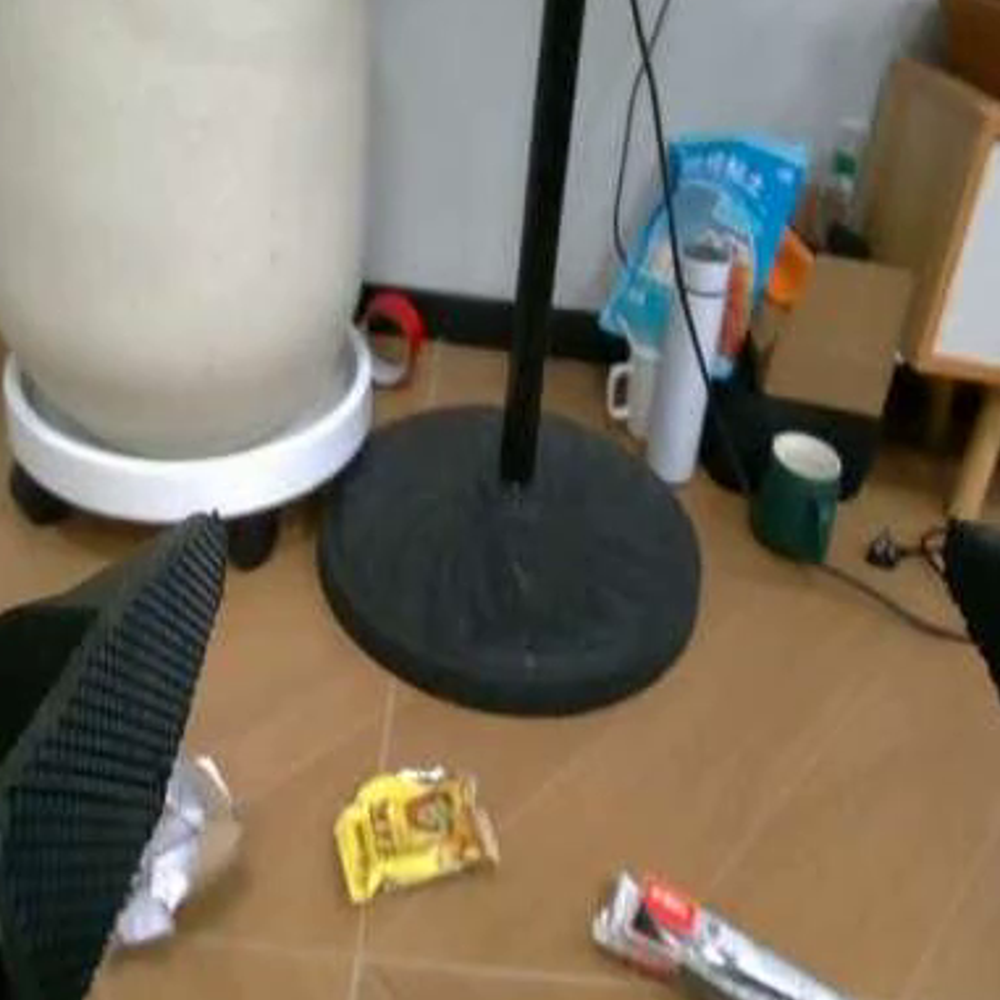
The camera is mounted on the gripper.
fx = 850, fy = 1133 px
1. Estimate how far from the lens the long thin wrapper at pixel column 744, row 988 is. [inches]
24 in
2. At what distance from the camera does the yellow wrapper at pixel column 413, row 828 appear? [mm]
694 mm
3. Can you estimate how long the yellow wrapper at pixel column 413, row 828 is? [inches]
5 in
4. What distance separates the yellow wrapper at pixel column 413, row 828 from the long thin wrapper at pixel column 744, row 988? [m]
0.27 m
